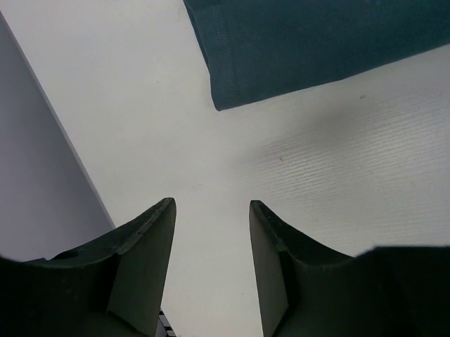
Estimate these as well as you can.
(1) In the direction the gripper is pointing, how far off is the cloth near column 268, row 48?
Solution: Looks like 10.9 centimetres.
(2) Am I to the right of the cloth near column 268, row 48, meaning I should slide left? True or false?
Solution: false
